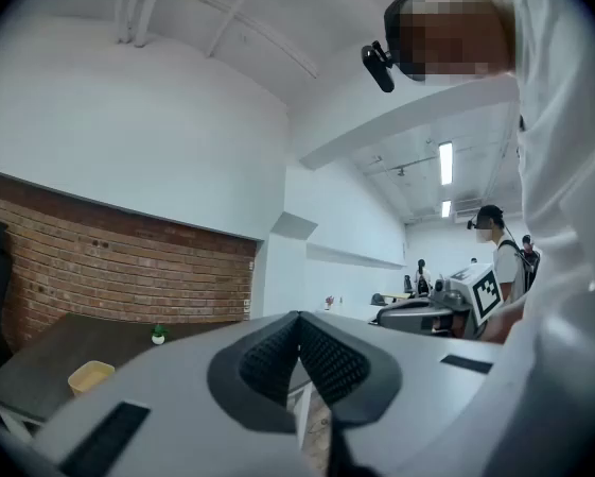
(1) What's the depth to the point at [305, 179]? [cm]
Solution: 135.2 cm
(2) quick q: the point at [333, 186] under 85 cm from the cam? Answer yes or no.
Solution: No
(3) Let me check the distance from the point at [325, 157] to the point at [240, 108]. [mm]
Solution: 914 mm
